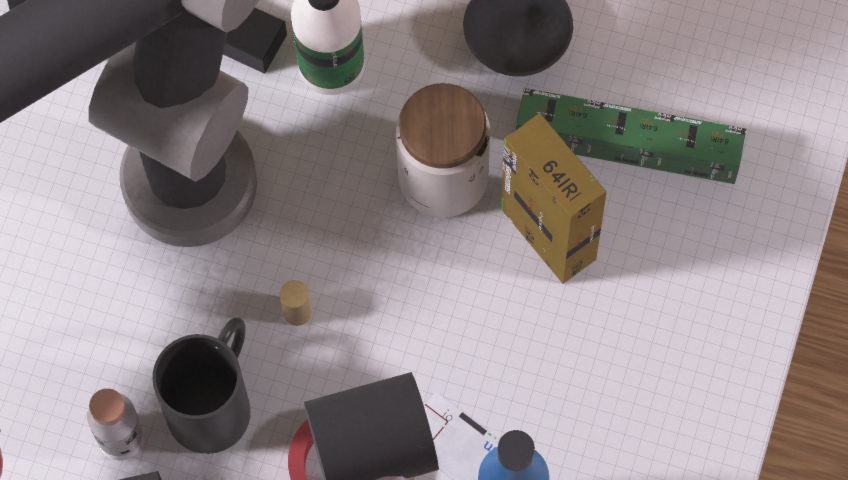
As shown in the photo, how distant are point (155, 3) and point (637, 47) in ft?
1.87

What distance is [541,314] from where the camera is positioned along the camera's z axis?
2369mm

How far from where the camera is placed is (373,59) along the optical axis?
8.064 feet

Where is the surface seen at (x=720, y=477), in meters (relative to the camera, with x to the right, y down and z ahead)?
(0.265, 0.212, 2.315)

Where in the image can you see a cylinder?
(295,302)

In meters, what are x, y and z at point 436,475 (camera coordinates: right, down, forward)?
(0.011, 0.211, 2.319)

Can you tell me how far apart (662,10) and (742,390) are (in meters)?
0.38

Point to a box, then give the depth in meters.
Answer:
(552, 198), 2.226 meters

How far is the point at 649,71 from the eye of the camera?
2450mm

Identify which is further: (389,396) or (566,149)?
(566,149)

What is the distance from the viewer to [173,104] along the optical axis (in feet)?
7.16

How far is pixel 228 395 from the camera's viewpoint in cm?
234.2

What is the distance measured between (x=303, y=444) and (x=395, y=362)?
0.12 metres

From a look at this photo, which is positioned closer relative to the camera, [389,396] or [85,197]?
[389,396]

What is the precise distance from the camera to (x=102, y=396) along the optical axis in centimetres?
223.8

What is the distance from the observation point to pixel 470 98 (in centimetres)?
229.8

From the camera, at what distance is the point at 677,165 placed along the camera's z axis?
94.31 inches

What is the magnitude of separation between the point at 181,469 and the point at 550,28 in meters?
0.55

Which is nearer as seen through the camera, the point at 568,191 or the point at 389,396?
the point at 389,396
